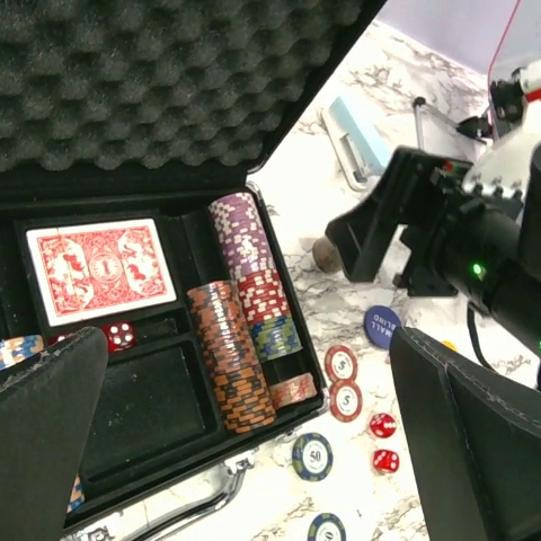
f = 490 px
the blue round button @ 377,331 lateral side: Right
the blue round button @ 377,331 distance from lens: 0.504 m
